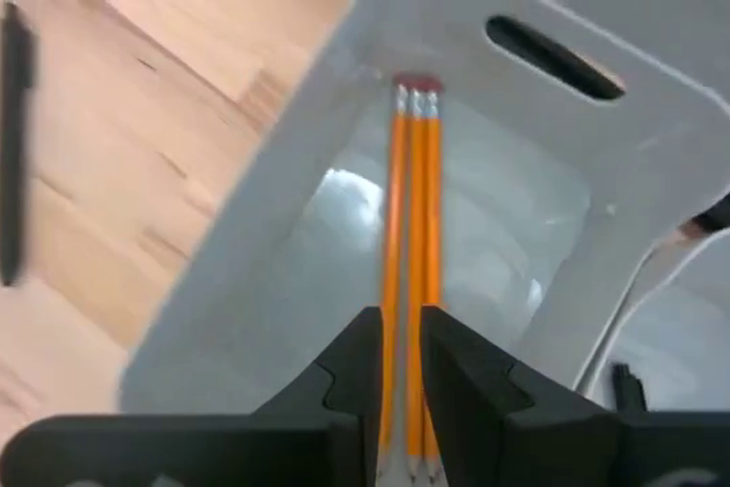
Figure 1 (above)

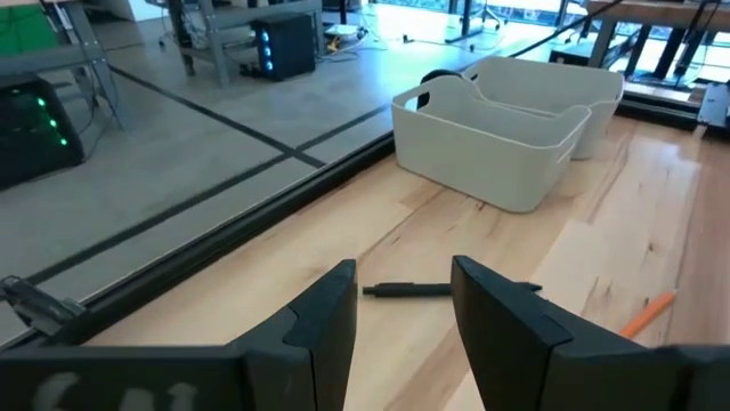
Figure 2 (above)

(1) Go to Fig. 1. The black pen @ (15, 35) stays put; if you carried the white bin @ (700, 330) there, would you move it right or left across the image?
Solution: left
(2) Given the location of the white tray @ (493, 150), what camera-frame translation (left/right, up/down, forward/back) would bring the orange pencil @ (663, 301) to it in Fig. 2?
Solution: left 112 mm, up 132 mm, forward 71 mm
